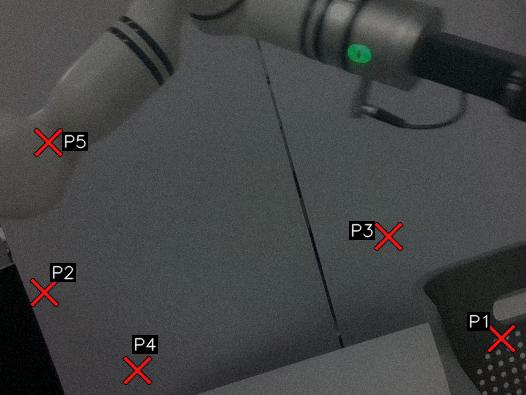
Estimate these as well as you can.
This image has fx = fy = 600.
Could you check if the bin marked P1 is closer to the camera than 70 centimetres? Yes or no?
yes
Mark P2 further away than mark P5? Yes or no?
yes
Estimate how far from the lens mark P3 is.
Around 85.6 centimetres.
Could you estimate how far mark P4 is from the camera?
Somewhere near 84.6 centimetres.
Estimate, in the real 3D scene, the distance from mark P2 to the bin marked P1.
Roughly 58.3 centimetres in a straight line.
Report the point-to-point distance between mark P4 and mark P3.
Somewhere around 40.3 centimetres.
